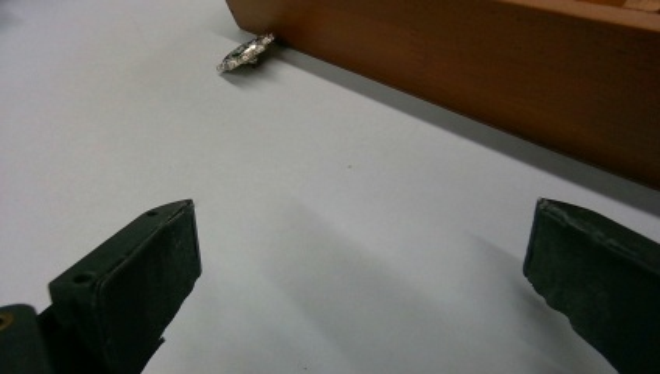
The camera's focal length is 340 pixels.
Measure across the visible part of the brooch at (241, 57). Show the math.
Real span ≈ 3.7 cm
Endpoints: (216, 70), (273, 41)
Apparent span = √((273 - 216)² + (70 - 41)²) = 64 px
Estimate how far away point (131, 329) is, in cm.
6.2
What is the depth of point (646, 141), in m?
0.101
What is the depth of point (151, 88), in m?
0.202
